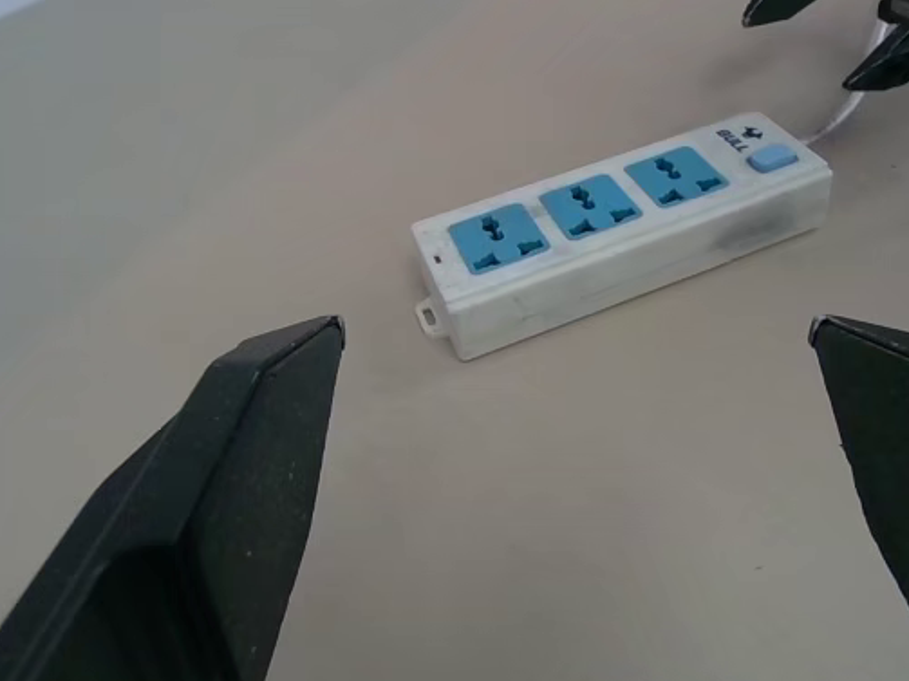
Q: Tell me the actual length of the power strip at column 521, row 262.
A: Taking its longest dimension, the power strip at column 521, row 262 measures about 0.170 m.
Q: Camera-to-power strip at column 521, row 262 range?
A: The camera sees the power strip at column 521, row 262 at a depth of 0.273 m.
